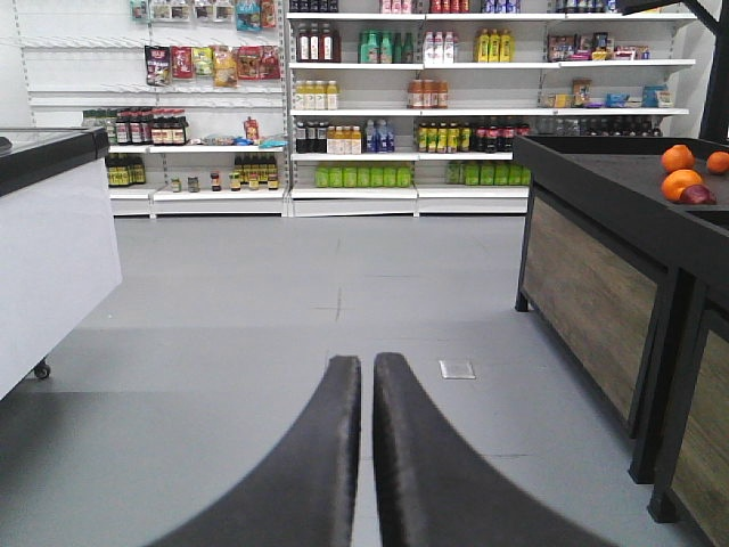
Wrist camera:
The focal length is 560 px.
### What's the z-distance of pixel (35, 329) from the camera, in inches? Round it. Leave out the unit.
55

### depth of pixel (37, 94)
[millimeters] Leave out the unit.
4017

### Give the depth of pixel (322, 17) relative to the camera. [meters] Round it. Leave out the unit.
3.72

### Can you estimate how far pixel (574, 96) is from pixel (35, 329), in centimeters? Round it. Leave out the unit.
371

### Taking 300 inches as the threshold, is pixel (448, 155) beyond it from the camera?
No

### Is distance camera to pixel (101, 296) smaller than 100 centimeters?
No

